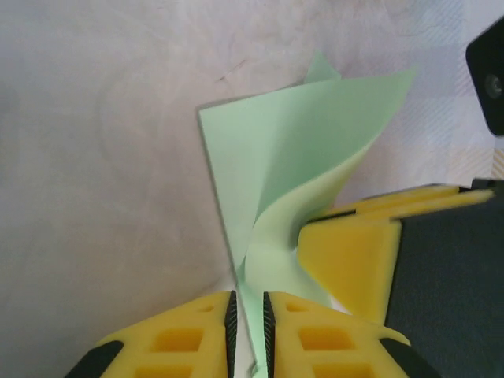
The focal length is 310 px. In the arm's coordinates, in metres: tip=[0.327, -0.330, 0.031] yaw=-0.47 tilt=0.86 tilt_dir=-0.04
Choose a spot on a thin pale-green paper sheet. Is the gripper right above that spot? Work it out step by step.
Thin pale-green paper sheet: at (286, 147)
Going straight down, the gripper lands at: (224, 295)
Offset right in the picture ≈ 0.029 m
Offset up in the picture ≈ 0.047 m
Picture right, in the arm's axes = (cos(yaw), sin(yaw)) = (cos(-0.47), sin(-0.47)) = (0.892, -0.453)
Picture up, in the arm's axes = (-sin(yaw), cos(yaw)) = (0.453, 0.892)
Move = offset right * picture right + offset up * picture up = 0.029 * (0.892, -0.453) + 0.047 * (0.453, 0.892) = (0.047, 0.029) m
New position = tip + move = (0.327, -0.330) + (0.047, 0.029) = (0.374, -0.301) m
Length of the move = sqrt(0.047^2 + 0.029^2) = 0.055 m
Lined up (within 0.02 m)? 0.055 >= 0.02, so no
